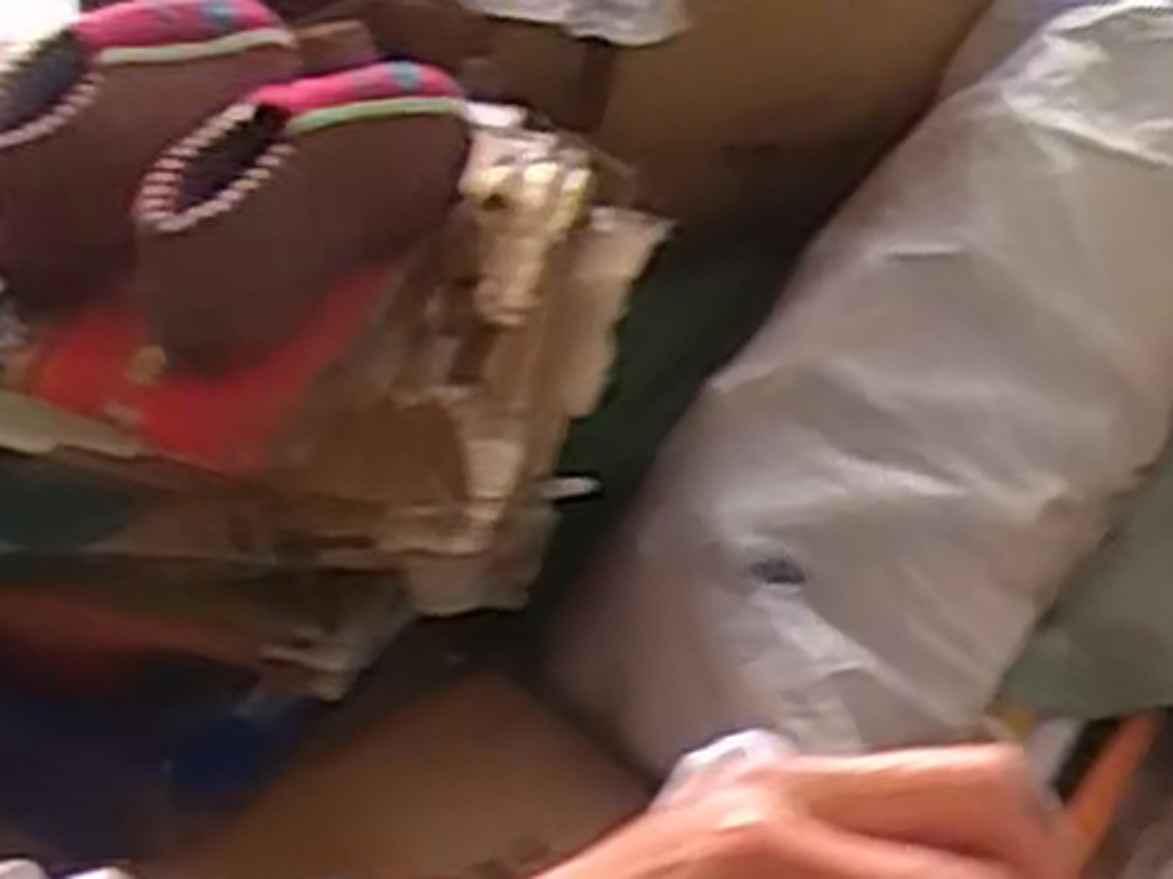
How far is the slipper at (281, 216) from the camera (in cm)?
117.7
